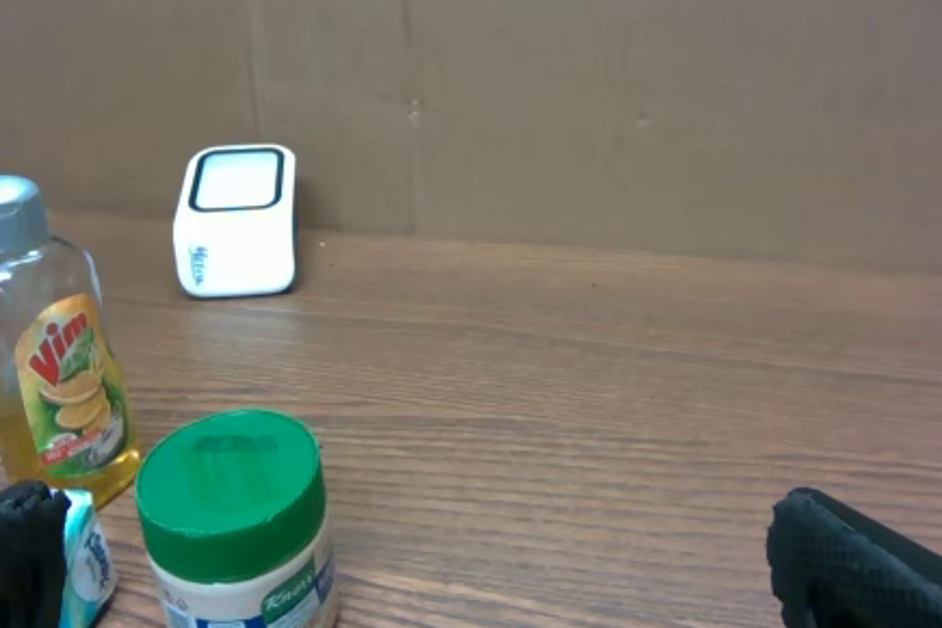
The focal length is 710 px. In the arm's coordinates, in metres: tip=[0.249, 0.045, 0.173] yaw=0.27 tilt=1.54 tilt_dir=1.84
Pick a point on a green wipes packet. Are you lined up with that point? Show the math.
Green wipes packet: pixel (87, 592)
Where the gripper would land if it went straight down: below the image
Offset right in the image: about -0.144 m
Offset up in the image: about 0.124 m
Image right, in the arm's axes = (cos(yaw), sin(yaw)) = (cos(0.27), sin(0.27)) = (0.964, 0.267)
Image up, in the arm's axes = (-sin(yaw), cos(yaw)) = (-0.267, 0.964)
Move = offset right * image right + offset up * image up = -0.144 * (0.964, 0.267) + 0.124 * (-0.267, 0.964) = (-0.172, 0.081) m
Goal = tip + move = (0.249, 0.045) + (-0.172, 0.081) = (0.077, 0.126) m
Distance to move = sqrt((-0.172)^2 + 0.081^2) = 0.190 m
Lined up (within 0.02 m)? 0.190 >= 0.02, so no
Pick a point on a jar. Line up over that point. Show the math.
Jar: pixel (232, 486)
Where the gripper would land if it went straight down: below the image
Offset right in the image: about -0.073 m
Offset up in the image: about 0.117 m
Image right, in the arm's axes = (cos(yaw), sin(yaw)) = (cos(0.27), sin(0.27)) = (0.964, 0.267)
Image up, in the arm's axes = (-sin(yaw), cos(yaw)) = (-0.267, 0.964)
Move = offset right * image right + offset up * image up = -0.073 * (0.964, 0.267) + 0.117 * (-0.267, 0.964) = (-0.102, 0.093) m
Goal = tip + move = (0.249, 0.045) + (-0.102, 0.093) = (0.147, 0.138) m
Distance to move = sqrt((-0.102)^2 + 0.093^2) = 0.138 m
Lined up already (within 0.02 m)? 0.138 >= 0.02, so no
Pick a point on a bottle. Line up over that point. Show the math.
Bottle: pixel (48, 382)
Where the gripper would land if it went straight down: below the image
Offset right in the image: about -0.176 m
Offset up in the image: about 0.186 m
Image right, in the arm's axes = (cos(yaw), sin(yaw)) = (cos(0.27), sin(0.27)) = (0.964, 0.267)
Image up, in the arm's axes = (-sin(yaw), cos(yaw)) = (-0.267, 0.964)
Move = offset right * image right + offset up * image up = -0.176 * (0.964, 0.267) + 0.186 * (-0.267, 0.964) = (-0.219, 0.132) m
Goal = tip + move = (0.249, 0.045) + (-0.219, 0.132) = (0.030, 0.177) m
Distance to move = sqrt((-0.219)^2 + 0.132^2) = 0.256 m
Lined up already (within 0.02 m)? 0.256 >= 0.02, so no
